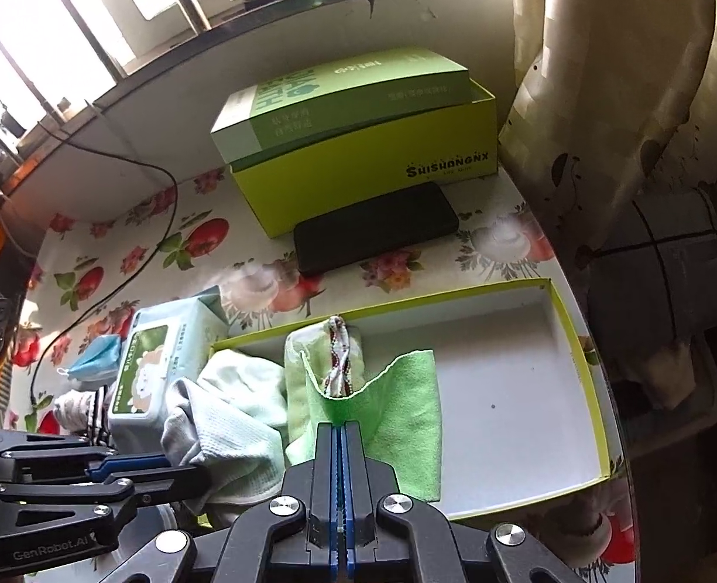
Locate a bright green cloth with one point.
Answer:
(404, 410)

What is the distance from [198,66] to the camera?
37.7 cm

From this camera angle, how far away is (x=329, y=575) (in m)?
0.058

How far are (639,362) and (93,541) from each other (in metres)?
0.654

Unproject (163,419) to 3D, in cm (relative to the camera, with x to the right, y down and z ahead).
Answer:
(-14.4, 9.2, 22.5)

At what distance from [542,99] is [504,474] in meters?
0.337

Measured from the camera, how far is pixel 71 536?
0.072 meters

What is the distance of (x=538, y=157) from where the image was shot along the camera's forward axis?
34.2 cm

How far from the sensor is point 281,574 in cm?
5.7

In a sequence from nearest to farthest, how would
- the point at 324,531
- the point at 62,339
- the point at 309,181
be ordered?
1. the point at 324,531
2. the point at 309,181
3. the point at 62,339

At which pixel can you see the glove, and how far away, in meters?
[228,445], 0.165 meters

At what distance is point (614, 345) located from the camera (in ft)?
1.449

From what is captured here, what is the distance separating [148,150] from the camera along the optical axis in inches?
18.24

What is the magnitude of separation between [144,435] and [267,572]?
231 mm

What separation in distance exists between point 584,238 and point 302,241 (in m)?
0.336

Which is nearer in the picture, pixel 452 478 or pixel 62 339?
pixel 452 478

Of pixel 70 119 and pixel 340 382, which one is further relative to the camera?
pixel 70 119

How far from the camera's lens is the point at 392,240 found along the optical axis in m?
0.341

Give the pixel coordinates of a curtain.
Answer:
[626, 88]

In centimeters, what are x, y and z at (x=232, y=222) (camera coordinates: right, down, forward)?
(-16.1, -9.3, 44.2)
